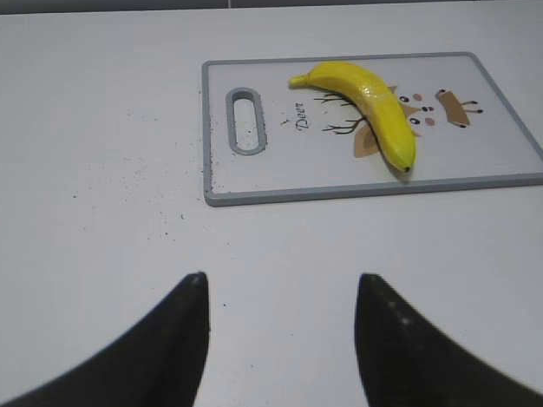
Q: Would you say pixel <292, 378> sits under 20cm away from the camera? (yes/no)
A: No.
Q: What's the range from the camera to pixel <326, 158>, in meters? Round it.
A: Roughly 0.44m from the viewpoint.
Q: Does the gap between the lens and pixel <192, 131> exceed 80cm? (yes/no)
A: No.
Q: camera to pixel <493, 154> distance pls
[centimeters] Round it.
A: About 45cm.
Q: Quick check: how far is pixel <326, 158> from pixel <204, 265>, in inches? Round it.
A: My estimate is 7in.
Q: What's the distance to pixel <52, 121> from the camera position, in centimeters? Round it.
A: Its depth is about 48cm.
